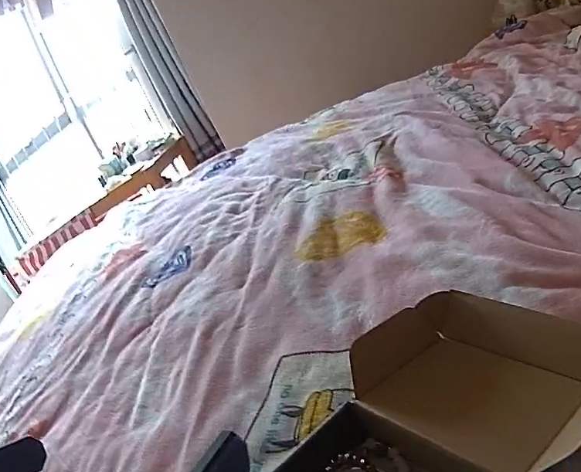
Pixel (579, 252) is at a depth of 37.6 cm.
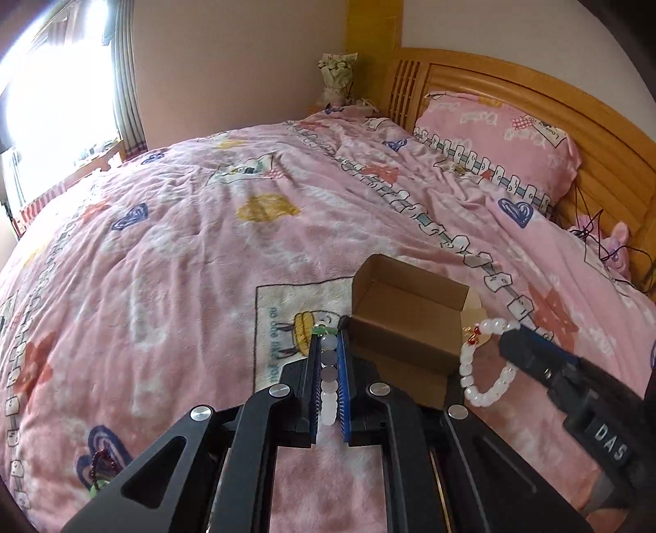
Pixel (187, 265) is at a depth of 36.9 cm.
